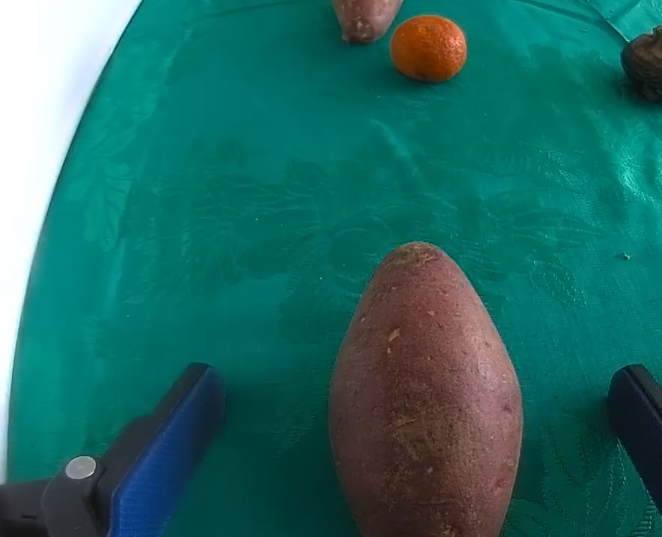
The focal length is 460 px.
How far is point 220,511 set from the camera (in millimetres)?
103

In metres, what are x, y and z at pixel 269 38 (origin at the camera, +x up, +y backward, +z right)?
(0.118, -0.218, -0.036)

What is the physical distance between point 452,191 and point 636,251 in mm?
64

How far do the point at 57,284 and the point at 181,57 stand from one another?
0.459 ft

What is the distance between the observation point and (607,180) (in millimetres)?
137

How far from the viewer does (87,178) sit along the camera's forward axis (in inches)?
7.05

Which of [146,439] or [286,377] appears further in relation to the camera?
[286,377]

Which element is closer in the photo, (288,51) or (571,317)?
(571,317)

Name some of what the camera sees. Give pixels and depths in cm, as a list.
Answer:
- large reddish sweet potato [423, 430]: 7.6 cm

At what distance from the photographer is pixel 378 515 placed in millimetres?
74

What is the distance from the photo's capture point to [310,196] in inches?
6.01

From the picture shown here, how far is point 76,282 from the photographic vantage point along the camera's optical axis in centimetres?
14.9

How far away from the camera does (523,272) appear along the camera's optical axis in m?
0.125

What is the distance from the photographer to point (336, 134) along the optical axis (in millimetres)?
168

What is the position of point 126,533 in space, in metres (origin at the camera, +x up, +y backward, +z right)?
(-0.047, -0.066, -0.038)

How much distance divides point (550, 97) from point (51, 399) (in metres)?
0.217

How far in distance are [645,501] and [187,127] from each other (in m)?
0.208
